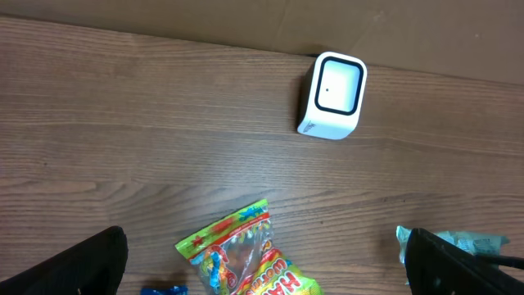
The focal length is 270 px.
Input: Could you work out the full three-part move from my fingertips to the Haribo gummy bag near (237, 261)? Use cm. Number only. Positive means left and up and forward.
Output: (3.4, -22.7, 18.7)
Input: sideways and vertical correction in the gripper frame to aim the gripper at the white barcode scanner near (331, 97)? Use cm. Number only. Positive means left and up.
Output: (-10.7, -3.9)
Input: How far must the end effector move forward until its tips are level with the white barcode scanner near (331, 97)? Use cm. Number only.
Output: 34.0
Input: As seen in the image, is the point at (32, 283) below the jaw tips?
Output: yes
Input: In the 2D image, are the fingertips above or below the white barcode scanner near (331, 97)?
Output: below
